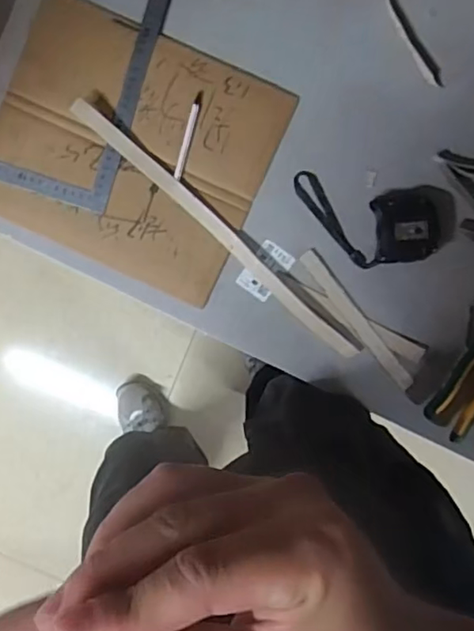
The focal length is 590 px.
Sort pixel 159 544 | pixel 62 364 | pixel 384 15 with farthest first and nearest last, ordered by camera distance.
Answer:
pixel 62 364 → pixel 384 15 → pixel 159 544

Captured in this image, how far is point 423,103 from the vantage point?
2.077 ft

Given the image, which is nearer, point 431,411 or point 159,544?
point 159,544

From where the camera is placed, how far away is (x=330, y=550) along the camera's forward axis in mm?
183

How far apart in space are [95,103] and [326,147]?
0.259 metres

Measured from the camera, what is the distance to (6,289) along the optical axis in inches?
52.59

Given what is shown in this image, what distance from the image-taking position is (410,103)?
24.95 inches

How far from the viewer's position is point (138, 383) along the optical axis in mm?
1278

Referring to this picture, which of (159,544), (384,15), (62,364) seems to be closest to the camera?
(159,544)

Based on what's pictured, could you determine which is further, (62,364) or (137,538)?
(62,364)

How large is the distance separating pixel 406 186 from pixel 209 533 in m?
0.533

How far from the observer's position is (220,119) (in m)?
0.636

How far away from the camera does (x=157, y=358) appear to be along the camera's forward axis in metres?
1.312

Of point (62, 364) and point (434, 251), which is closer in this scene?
point (434, 251)

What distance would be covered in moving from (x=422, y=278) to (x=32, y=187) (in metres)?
0.444

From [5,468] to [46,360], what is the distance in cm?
27.8

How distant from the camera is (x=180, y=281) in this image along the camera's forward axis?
662 mm

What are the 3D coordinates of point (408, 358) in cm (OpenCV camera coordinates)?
(19.1, 4.8, 66.2)

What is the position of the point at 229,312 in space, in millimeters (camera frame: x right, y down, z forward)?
(-9, -3, 669)

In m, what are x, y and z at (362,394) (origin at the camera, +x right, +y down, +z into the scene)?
(0.141, 0.089, 0.665)

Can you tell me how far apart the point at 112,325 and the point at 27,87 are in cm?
73.0

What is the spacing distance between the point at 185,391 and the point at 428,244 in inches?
31.81

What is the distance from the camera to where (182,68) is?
634 mm
